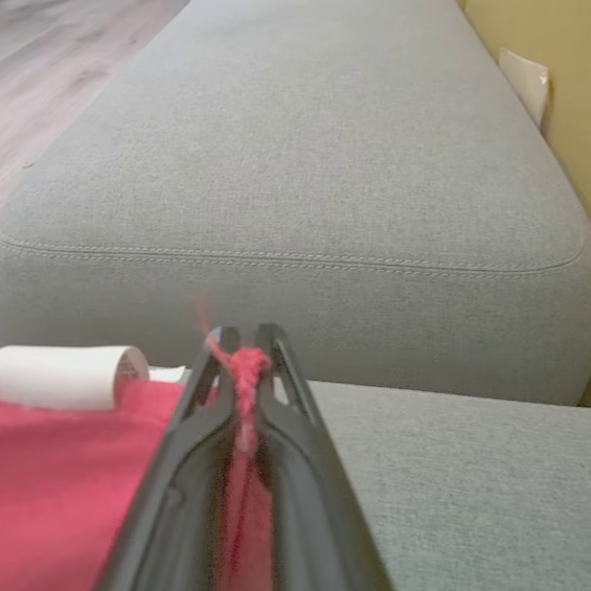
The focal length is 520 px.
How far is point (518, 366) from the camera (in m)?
0.411
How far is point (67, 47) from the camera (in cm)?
209.3
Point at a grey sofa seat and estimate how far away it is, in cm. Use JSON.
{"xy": [303, 176], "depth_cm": 45.0}
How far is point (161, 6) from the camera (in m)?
2.500
